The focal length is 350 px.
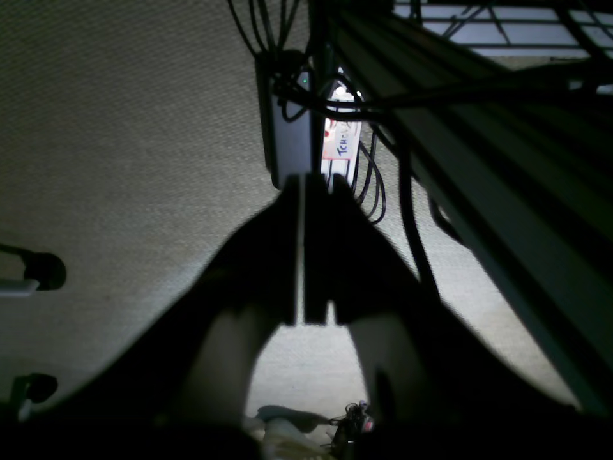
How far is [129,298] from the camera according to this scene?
2.817ft

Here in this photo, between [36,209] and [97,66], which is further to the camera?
[36,209]

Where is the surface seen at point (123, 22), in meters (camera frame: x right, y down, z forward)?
(-0.268, -0.304, 0.517)

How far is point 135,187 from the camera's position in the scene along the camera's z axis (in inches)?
26.57

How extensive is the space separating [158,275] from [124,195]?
0.724ft

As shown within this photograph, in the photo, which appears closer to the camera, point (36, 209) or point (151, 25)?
point (151, 25)

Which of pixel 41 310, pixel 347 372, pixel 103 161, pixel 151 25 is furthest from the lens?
pixel 347 372

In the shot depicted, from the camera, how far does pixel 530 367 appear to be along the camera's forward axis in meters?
1.263

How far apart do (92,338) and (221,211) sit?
0.561 m

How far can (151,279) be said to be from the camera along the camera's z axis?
2.707ft

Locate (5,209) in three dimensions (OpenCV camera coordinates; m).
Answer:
(-0.587, -0.040, 0.687)

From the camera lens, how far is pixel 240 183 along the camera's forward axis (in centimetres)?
68.5

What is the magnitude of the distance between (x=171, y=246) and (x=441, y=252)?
0.652m

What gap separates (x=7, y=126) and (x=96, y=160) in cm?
14.0

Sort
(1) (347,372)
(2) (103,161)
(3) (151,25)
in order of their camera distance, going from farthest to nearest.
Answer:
(1) (347,372) → (2) (103,161) → (3) (151,25)

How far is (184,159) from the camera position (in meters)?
0.647

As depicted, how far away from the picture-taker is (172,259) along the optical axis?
0.792 metres

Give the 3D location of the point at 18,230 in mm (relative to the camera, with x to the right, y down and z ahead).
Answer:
(-586, 1, 717)

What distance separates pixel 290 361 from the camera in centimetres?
111.0

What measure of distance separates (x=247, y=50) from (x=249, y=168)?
0.673ft

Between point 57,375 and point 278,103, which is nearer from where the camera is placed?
point 278,103

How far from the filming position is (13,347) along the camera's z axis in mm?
946

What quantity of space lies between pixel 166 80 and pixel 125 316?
617mm
